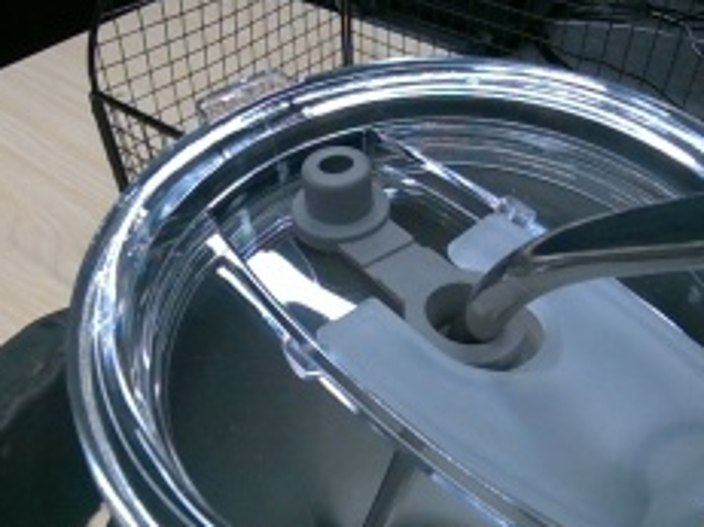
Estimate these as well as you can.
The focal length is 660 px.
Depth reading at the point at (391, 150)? 0.107 m
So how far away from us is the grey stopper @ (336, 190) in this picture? 0.087 m
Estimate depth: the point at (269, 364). 0.085 m
